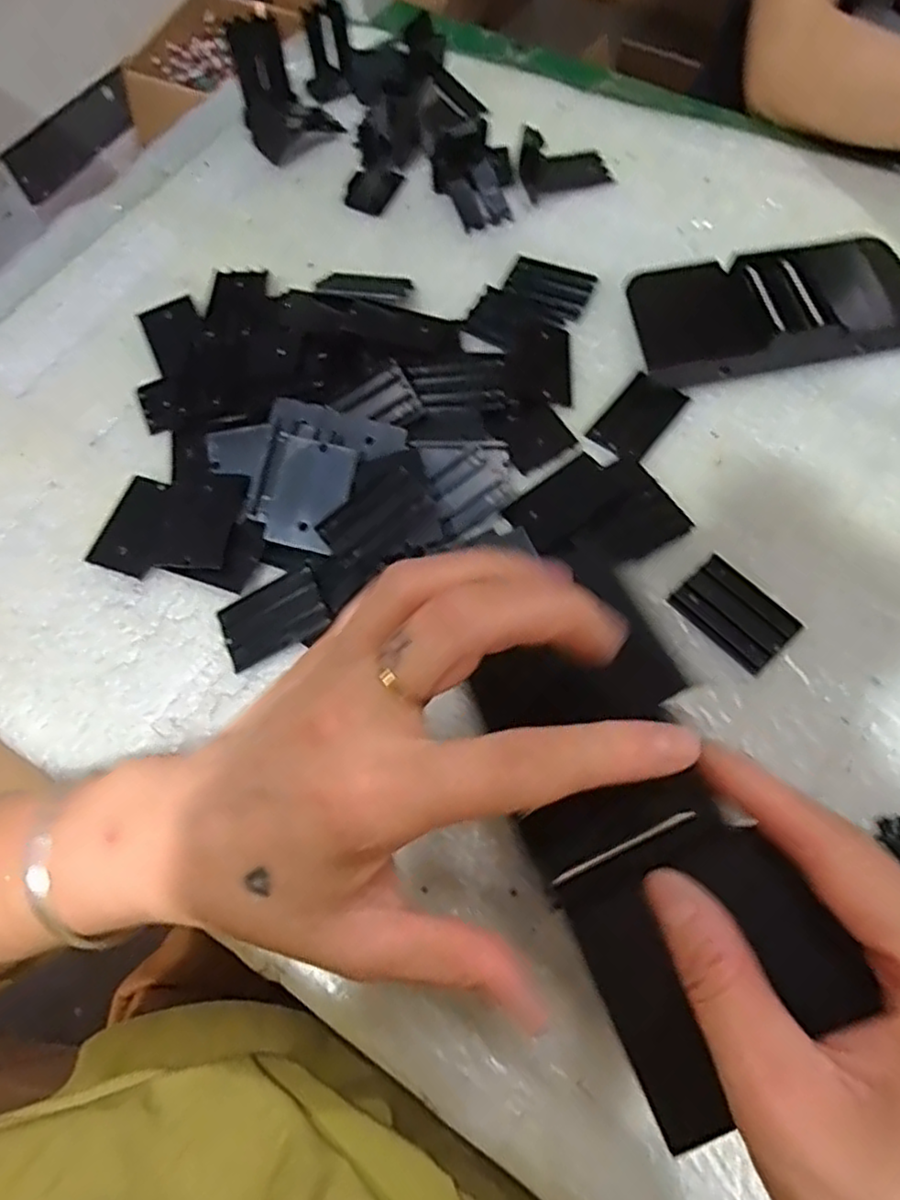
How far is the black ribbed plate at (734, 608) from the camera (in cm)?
34.1
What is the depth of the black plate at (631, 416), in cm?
38.6
